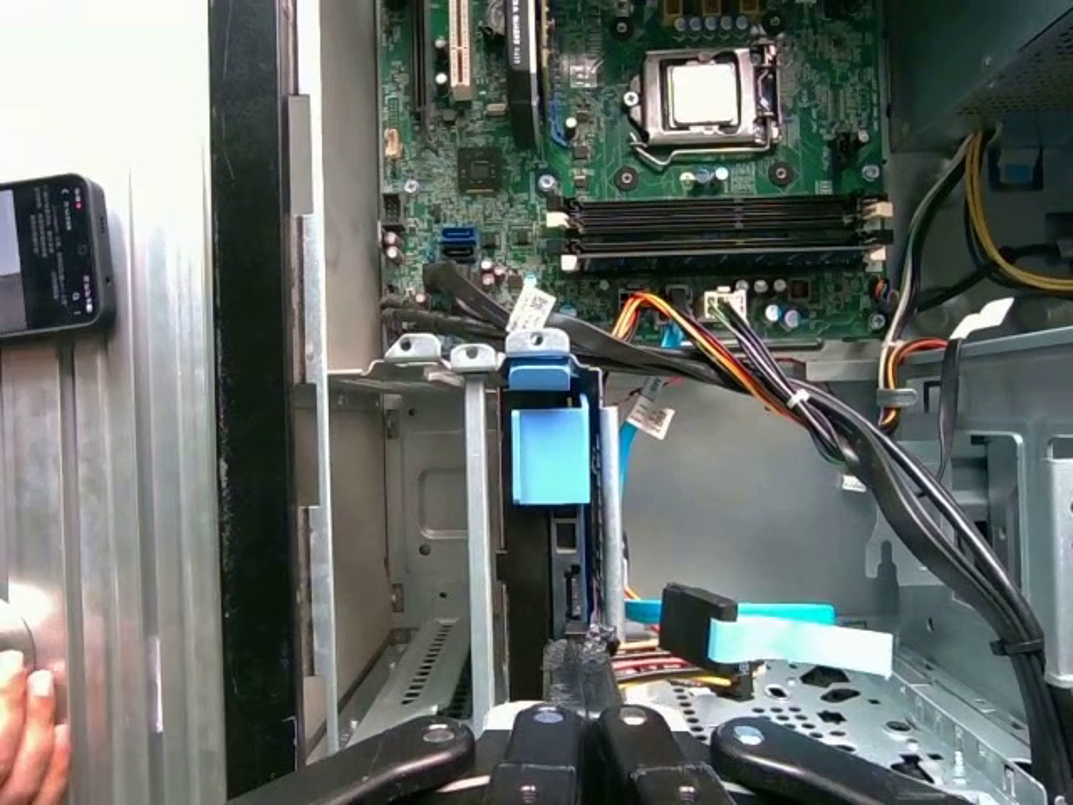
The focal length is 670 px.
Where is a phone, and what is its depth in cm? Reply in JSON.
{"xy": [57, 289], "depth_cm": 33.1}
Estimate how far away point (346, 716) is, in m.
0.222
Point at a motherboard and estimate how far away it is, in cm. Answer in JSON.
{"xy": [587, 150], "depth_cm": 32.0}
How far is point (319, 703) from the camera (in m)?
0.172
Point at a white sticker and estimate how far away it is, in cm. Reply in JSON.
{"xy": [533, 306], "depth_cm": 24.9}
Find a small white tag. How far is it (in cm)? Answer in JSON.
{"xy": [646, 418], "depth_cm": 28.1}
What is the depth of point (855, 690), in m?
0.272
